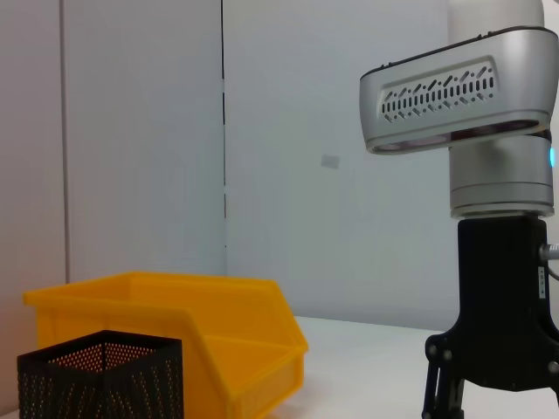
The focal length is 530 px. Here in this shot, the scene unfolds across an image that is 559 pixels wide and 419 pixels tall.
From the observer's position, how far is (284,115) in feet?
2.963

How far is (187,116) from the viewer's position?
0.826m

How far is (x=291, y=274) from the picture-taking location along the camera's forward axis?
91.0cm

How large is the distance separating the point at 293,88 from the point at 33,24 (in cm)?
44.8

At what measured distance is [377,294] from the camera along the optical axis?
2.791 feet

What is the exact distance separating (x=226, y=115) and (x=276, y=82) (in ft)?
0.356

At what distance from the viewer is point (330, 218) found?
0.876m

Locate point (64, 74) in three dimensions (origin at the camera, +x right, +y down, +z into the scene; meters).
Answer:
(-0.227, -0.149, 0.583)

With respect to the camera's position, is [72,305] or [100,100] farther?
[100,100]

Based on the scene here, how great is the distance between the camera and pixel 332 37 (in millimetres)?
868

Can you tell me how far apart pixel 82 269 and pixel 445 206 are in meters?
0.523

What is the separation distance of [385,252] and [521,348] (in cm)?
58.6

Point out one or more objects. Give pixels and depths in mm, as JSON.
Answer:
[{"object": "trash can", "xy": [201, 335], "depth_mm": 381}]

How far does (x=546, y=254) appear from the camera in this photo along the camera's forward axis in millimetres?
264

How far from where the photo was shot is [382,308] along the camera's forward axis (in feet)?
2.786

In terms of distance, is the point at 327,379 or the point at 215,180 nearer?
the point at 327,379

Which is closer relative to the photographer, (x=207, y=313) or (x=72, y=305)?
(x=72, y=305)

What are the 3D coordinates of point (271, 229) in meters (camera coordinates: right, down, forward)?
(-0.004, 0.030, 0.920)
